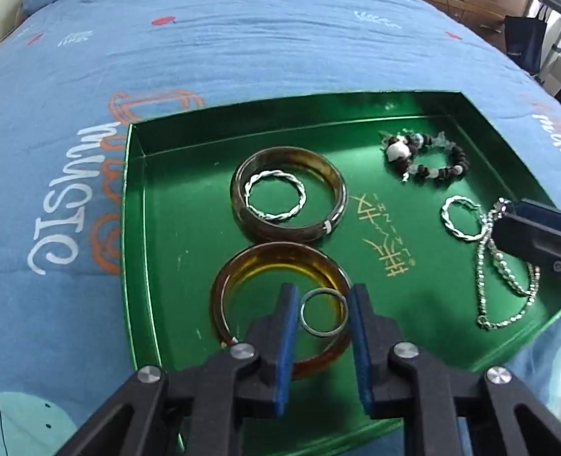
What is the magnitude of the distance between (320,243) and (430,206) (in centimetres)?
9.1

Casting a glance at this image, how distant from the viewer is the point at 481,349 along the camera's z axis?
0.492ft

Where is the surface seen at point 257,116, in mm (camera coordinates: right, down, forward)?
(-19, -83, 223)

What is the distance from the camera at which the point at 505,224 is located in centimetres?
11.2

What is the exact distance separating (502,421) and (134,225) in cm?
19.0

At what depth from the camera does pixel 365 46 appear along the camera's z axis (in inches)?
14.87

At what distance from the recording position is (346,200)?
19.6cm

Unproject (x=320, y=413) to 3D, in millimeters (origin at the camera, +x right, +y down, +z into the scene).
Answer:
(17, 94, 135)

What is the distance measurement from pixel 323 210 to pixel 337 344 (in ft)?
0.30

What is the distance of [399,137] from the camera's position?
233 millimetres

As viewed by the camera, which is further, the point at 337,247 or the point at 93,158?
the point at 93,158

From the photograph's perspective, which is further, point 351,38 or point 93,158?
point 351,38

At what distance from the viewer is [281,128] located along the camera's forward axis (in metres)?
0.24

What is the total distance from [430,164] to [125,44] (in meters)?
0.44

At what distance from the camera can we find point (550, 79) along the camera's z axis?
1.14m

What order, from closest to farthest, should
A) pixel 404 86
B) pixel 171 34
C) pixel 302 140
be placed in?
pixel 302 140
pixel 404 86
pixel 171 34

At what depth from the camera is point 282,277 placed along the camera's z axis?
0.570 ft

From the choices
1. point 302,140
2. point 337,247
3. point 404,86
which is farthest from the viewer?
point 404,86

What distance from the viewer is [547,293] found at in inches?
6.59

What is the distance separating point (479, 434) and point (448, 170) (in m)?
0.21

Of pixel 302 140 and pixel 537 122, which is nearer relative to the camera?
pixel 302 140

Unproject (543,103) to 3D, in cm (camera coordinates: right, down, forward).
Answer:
(44.6, -21.4, 35.6)

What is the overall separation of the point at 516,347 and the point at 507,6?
196.7 centimetres
